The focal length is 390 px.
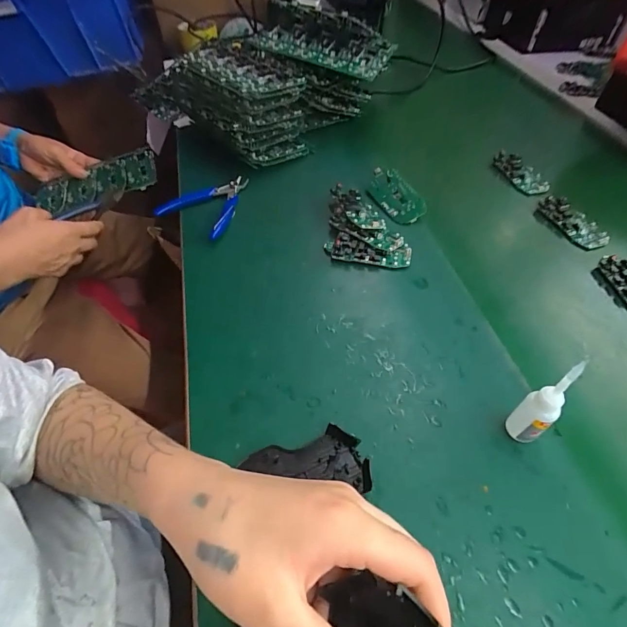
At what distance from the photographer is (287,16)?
0.653 meters

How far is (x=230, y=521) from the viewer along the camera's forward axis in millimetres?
179

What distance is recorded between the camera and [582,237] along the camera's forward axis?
18.55 inches

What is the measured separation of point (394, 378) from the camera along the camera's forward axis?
0.353 m

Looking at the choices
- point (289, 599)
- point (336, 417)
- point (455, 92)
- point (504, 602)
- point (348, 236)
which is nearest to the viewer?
point (289, 599)

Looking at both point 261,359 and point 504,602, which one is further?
point 261,359

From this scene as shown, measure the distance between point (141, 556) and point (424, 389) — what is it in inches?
10.99

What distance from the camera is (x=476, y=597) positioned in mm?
255

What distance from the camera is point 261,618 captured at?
158 mm

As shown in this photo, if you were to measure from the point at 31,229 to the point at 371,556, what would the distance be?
0.533m

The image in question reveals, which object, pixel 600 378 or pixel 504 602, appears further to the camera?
pixel 600 378

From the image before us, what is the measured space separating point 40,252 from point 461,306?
1.691 feet

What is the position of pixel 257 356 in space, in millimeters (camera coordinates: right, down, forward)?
(-53, 41, 368)

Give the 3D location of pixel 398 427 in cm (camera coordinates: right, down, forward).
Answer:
(7.1, 9.6, 32.5)

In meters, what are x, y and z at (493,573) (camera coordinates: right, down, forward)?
(0.122, 0.176, 0.263)

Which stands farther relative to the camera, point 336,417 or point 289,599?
point 336,417

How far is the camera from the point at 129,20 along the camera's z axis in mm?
786

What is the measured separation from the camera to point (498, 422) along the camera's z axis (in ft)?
1.069

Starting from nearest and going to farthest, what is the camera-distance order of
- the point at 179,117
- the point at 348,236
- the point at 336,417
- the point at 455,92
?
the point at 336,417, the point at 348,236, the point at 179,117, the point at 455,92

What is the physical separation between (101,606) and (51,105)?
4.052ft

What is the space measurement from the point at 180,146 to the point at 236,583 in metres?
0.681

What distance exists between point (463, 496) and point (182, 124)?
2.228ft

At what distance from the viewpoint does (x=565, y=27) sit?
0.818 metres
